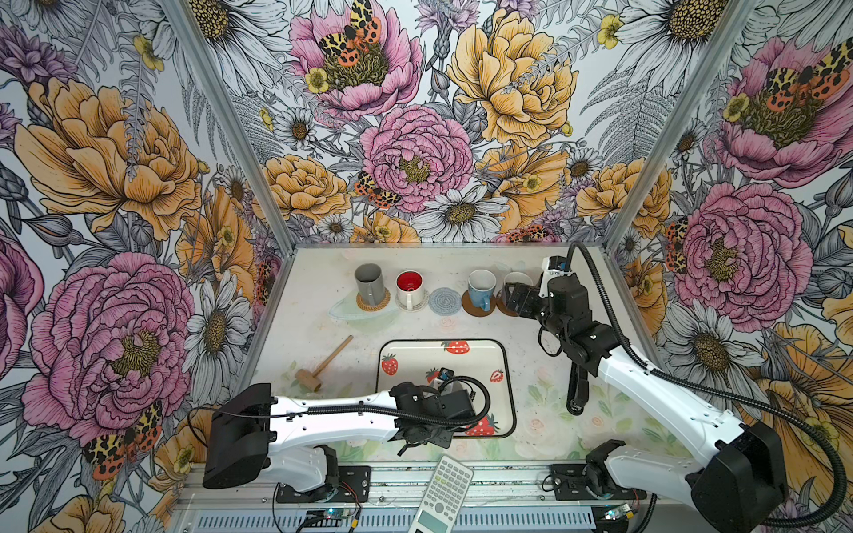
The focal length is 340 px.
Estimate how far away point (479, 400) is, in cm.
87.5
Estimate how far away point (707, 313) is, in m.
0.843
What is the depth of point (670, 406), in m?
0.462
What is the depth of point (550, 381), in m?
0.914
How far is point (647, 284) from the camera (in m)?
1.081
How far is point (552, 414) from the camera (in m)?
0.860
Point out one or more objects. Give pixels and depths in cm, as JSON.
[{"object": "blue grey fabric coaster", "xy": [444, 301], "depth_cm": 107.9}]
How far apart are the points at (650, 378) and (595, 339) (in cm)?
9.8
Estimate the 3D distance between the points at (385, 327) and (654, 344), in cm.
83.0
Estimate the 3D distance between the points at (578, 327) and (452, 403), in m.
0.265
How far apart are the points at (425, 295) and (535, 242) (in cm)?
50.2
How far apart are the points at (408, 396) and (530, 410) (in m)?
0.451
